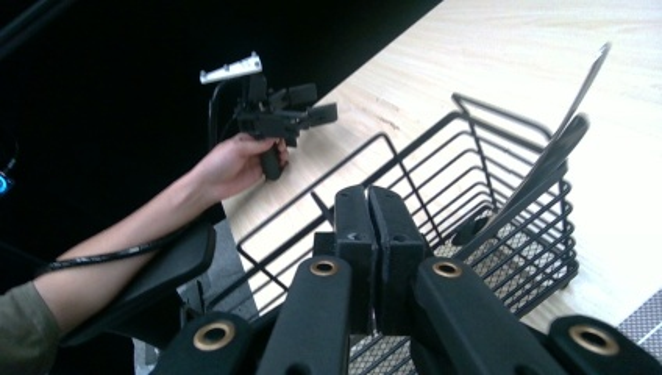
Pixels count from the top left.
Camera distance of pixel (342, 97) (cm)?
56.9 cm

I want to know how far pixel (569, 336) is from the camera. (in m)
0.053 m

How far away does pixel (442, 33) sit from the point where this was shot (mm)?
540 mm

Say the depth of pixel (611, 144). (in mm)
284 mm

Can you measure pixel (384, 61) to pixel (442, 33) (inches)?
3.9 in

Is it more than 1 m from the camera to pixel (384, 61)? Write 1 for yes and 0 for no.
0

